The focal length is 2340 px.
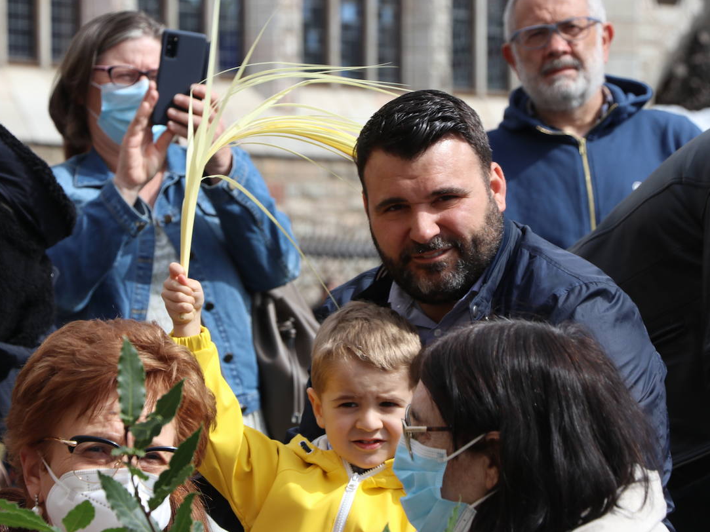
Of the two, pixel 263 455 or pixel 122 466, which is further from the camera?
pixel 263 455

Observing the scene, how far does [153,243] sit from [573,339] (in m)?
3.53

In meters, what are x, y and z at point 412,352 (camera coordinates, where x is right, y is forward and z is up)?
(0.14, 5.69, -0.21)

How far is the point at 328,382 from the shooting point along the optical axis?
583 cm

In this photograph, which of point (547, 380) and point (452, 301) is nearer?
point (547, 380)

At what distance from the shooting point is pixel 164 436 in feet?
15.8

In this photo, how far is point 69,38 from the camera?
25253 mm

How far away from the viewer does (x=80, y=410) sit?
4758 mm

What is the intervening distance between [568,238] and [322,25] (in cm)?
1940

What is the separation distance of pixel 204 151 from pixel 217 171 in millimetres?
1747

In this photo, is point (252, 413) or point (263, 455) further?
point (252, 413)

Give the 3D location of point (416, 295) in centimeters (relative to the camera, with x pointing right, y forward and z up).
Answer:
(15, 558, -7)

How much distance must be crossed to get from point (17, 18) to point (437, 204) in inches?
793

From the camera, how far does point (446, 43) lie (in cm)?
2848

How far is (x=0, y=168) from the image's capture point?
6.66 m

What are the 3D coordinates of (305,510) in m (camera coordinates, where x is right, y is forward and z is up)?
(-0.12, 5.51, -0.58)

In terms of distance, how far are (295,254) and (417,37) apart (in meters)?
20.5

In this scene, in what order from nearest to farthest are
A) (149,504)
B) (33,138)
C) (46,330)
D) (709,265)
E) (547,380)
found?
(149,504), (547,380), (709,265), (46,330), (33,138)

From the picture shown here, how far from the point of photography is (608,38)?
9522 mm

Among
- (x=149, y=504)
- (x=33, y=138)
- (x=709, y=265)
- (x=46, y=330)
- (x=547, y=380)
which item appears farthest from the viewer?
(x=33, y=138)

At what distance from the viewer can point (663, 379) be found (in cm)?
511

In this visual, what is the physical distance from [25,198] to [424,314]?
53.7 inches

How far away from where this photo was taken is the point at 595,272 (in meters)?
5.30
